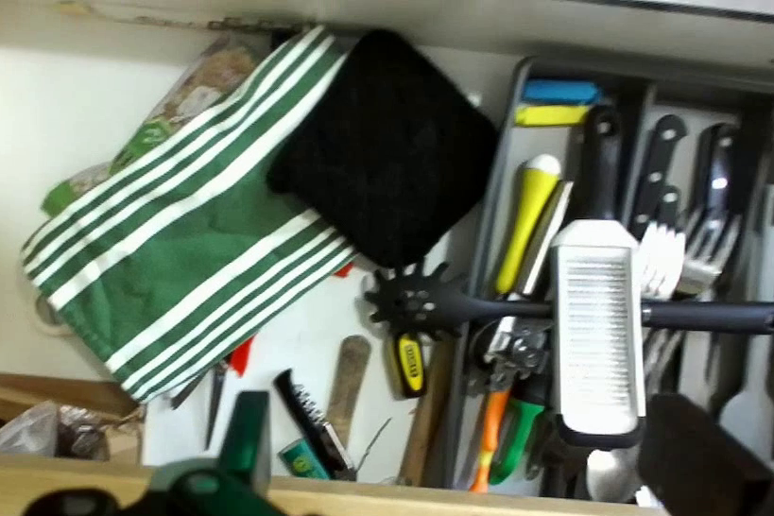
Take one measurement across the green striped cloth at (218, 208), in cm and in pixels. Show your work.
Real size ≈ 15.9 cm
Edges: (167, 140), (290, 303)
Apparent size = √((290 - 167)² + (303 - 140)²) = 204 px
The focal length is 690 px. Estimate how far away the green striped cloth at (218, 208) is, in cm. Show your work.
Distance from the camera = focal length × real size / apparent size = 690 × 15.9 / 204 = 53.8 cm
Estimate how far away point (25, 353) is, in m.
0.602
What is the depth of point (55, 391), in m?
0.589
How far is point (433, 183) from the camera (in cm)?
54.9
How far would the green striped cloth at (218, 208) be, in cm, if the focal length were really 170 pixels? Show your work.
Distance from the camera = focal length × real size / apparent size = 170 × 15.9 / 204 = 13.2 cm
